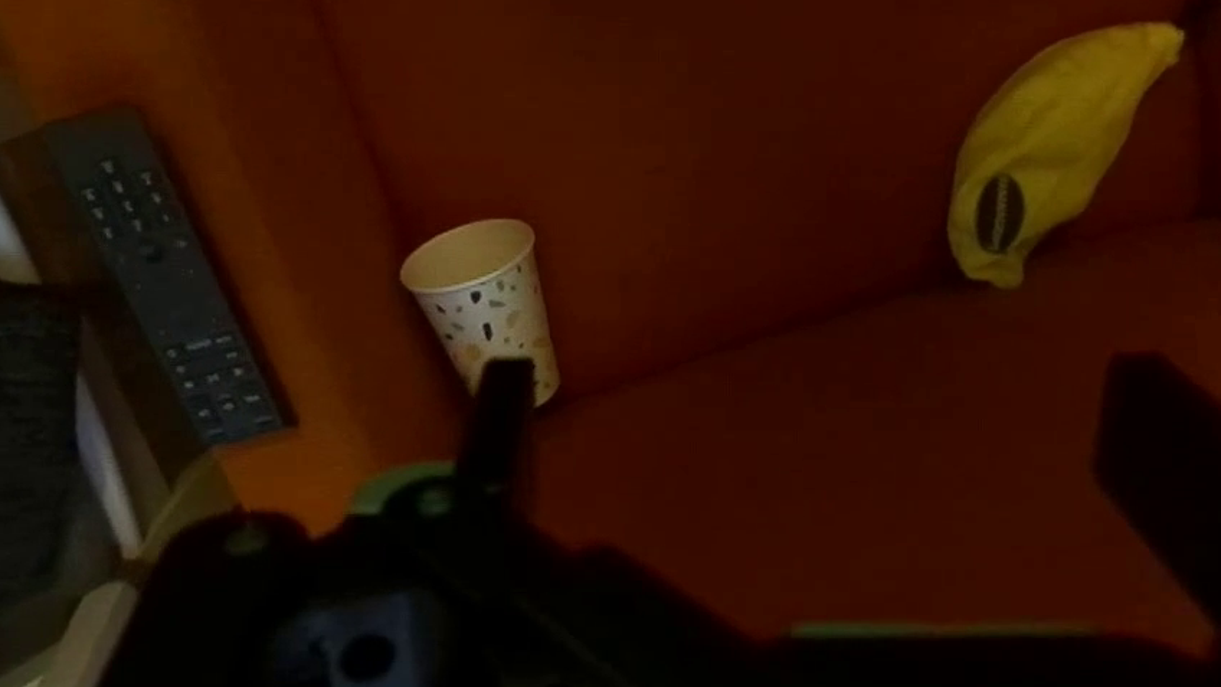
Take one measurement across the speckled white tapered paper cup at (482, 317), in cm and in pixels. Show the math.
Real span ≈ 7.2 cm
Edge pixels: (432, 326), (544, 307)
Apparent span = √((544 − 432)² + (326 − 307)²) = 114 px
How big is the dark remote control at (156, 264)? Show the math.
Real span ≈ 17.3 cm
Edge pixels: (84, 115), (241, 439)
Apparent span = √((241 − 84)² + (439 − 115)²) = 360 px
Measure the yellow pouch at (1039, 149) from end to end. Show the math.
Real span ≈ 18.6 cm
Edge pixels: (965, 271), (1114, 27)
Apparent span = √((1114 − 965)² + (271 − 27)²) = 286 px
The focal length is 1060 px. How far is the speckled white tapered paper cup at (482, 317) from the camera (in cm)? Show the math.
Distance = focal length × real span ÷ apparent span = 1060 × 7.2 ÷ 114 = 66.9 cm
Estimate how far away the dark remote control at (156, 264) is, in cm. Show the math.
Distance = focal length × real span ÷ apparent span = 1060 × 17.3 ÷ 360 = 50.9 cm
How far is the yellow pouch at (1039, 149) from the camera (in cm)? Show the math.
Distance = focal length × real span ÷ apparent span = 1060 × 18.6 ÷ 286 = 68.9 cm
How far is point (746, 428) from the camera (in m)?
0.682
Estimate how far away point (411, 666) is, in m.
0.116
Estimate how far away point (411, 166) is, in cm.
70.5
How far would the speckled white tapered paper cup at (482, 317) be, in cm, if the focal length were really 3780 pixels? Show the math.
Distance = focal length × real span ÷ apparent span = 3780 × 7.2 ÷ 114 = 238.7 cm
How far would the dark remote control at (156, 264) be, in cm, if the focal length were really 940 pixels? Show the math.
Distance = focal length × real span ÷ apparent span = 940 × 17.3 ÷ 360 = 45.2 cm
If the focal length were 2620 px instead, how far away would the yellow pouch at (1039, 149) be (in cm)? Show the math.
Distance = focal length × real span ÷ apparent span = 2620 × 18.6 ÷ 286 = 170.4 cm
